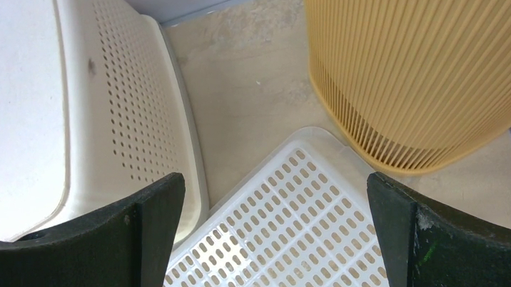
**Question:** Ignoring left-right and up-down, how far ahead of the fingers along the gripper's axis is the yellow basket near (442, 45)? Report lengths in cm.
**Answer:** The yellow basket: 6.7 cm.

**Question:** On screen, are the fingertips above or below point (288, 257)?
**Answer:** The fingertips appear above point (288, 257) in the image.

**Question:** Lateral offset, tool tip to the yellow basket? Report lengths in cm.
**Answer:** From here, 9.2 cm right.

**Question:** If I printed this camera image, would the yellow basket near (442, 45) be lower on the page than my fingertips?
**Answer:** No.

